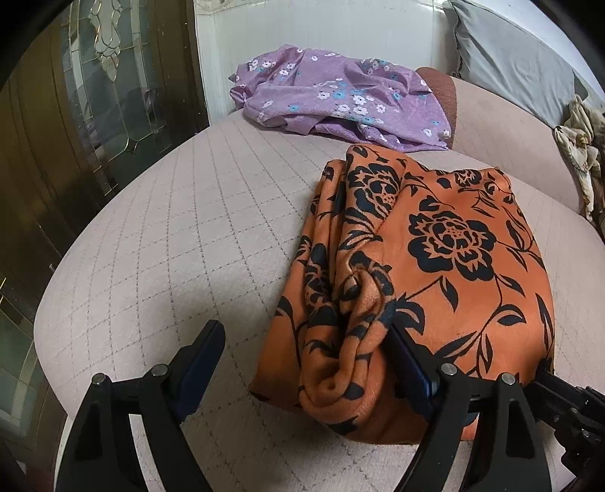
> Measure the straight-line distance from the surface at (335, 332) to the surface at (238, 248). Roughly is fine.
roughly 13 cm
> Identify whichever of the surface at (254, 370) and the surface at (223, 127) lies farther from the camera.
the surface at (223, 127)
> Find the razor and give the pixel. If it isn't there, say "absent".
absent
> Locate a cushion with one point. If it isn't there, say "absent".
(170, 227)
